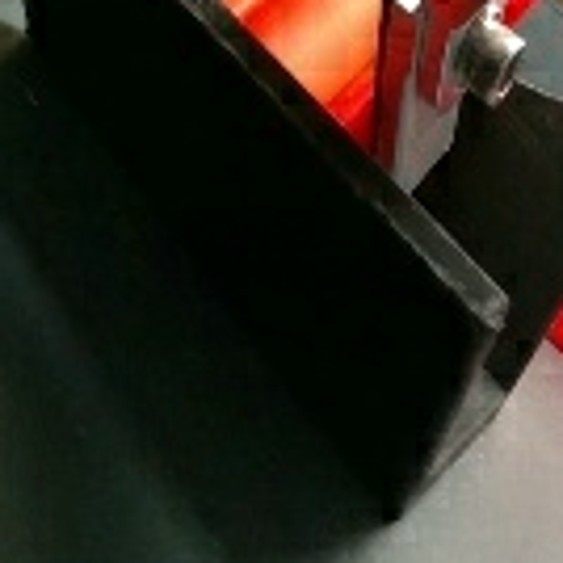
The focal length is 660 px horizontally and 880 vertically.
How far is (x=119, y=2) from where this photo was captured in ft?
0.369

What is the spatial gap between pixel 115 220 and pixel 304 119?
0.049 metres

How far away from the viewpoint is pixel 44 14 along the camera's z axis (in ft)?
0.458

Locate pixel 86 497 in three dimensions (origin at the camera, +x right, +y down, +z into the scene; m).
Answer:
(-0.022, 0.018, 0.076)

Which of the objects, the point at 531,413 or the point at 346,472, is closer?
the point at 346,472

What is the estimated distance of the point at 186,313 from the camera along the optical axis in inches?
4.61

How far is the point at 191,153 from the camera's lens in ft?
0.374

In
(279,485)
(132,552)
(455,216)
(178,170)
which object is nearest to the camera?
(132,552)

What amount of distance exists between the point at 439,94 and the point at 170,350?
2.16 inches

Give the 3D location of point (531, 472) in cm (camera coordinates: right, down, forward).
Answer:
(6.5, 3.7, 17.0)

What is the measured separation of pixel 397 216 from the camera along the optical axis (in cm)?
8.3

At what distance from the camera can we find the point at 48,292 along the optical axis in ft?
0.318

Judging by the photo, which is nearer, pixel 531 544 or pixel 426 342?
pixel 426 342

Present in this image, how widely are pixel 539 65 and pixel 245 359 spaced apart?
0.541 metres

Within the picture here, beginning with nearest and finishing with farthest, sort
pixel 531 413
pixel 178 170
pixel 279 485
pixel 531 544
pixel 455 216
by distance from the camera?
pixel 279 485 < pixel 178 170 < pixel 531 544 < pixel 455 216 < pixel 531 413

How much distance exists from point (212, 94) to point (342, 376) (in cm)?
3.9

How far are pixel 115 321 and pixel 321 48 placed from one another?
0.057m

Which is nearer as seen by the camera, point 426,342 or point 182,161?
point 426,342

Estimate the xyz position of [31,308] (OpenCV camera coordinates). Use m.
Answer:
(-0.034, 0.003, 0.092)

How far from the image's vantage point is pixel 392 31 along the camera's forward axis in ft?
0.340

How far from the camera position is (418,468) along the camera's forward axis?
10.2 cm

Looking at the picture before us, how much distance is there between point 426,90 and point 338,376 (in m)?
0.039

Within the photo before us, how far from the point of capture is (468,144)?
0.175 m
